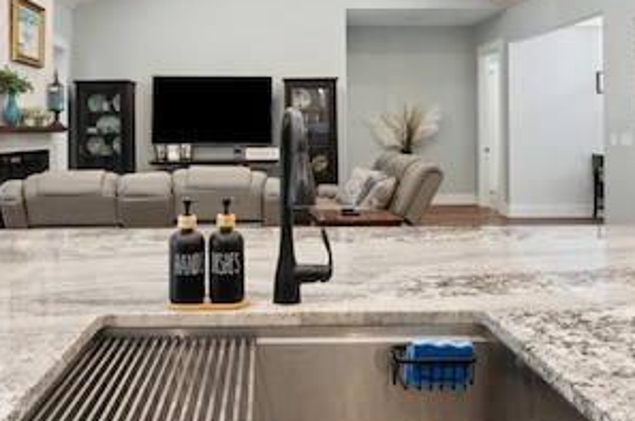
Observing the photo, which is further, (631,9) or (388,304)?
(631,9)

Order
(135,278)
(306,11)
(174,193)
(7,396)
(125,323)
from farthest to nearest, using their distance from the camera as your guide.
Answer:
(306,11), (174,193), (135,278), (125,323), (7,396)

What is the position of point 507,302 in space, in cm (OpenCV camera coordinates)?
(33, 15, 123)

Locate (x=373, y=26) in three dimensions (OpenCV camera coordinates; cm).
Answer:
(77, -258, 917)

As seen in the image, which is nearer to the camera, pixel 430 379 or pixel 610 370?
pixel 610 370

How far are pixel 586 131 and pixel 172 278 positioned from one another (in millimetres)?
8230

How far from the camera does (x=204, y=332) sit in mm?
1170

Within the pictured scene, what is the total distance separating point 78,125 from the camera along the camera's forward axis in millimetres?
7683

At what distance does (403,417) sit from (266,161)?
6877 mm

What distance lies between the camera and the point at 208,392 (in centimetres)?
108

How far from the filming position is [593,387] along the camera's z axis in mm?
873

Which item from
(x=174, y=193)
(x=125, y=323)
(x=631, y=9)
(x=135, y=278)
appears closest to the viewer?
(x=125, y=323)

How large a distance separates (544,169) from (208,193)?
220 inches

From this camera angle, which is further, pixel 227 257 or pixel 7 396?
pixel 227 257

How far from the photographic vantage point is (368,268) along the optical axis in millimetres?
1516

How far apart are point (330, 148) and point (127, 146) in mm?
2412

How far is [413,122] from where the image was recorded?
354 inches

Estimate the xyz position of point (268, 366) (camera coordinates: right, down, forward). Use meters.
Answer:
(-0.09, 0.26, 1.20)

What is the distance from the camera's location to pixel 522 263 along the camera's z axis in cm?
155

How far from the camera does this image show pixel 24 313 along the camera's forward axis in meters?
1.13

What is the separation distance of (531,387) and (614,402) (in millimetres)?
285

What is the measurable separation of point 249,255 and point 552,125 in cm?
753

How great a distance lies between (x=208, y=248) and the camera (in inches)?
46.6
